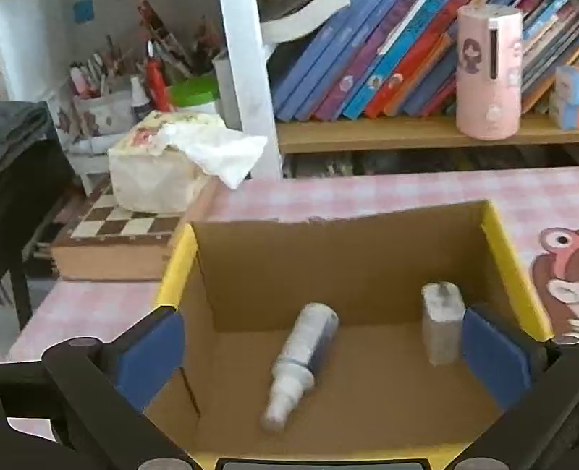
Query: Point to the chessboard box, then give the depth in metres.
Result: [114, 241], 0.55 meters
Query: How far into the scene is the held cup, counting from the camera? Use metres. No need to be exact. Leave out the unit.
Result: Not visible
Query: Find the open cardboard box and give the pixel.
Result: [346, 263]
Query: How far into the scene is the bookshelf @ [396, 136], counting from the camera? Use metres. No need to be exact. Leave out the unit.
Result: 0.70
